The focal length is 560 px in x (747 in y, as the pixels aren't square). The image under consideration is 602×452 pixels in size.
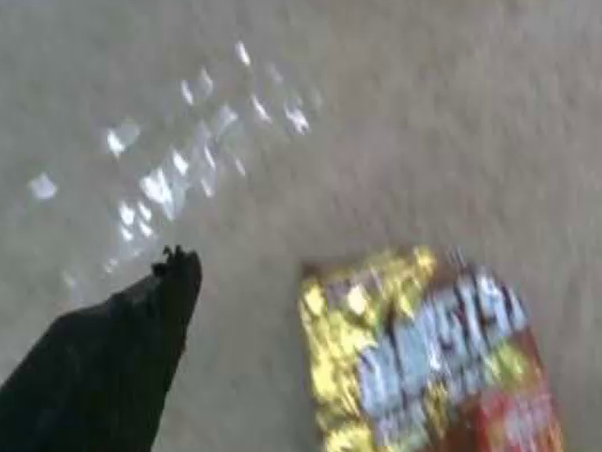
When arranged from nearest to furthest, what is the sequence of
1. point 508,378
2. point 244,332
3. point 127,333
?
point 127,333 < point 508,378 < point 244,332

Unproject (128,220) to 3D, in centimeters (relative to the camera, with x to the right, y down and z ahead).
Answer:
(-5.8, -0.1, 20.4)

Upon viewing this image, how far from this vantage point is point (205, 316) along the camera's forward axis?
18.6cm

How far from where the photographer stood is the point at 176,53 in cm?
22.8

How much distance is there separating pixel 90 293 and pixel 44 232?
0.027 metres

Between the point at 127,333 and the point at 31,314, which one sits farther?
the point at 31,314

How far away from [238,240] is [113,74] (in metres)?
0.077

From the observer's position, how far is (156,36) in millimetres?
233

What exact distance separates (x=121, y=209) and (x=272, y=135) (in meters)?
0.056

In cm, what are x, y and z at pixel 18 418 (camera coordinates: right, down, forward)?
(-3.7, 1.9, 7.9)

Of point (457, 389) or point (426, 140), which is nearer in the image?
point (457, 389)

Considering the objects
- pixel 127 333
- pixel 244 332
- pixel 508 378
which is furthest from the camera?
pixel 244 332

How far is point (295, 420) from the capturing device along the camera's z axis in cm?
16.8

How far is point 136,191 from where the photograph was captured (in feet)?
0.682

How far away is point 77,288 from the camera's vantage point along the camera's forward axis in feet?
0.649

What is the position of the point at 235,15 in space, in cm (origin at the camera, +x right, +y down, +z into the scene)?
(-2.5, -6.2, 23.0)

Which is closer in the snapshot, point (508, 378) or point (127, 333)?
point (127, 333)

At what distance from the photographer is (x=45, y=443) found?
0.248 ft

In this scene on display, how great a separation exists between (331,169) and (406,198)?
0.092ft

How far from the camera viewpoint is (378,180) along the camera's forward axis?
7.57 inches

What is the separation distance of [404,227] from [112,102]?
0.117m

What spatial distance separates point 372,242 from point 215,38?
9.2 cm

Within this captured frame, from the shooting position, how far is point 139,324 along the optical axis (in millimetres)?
101
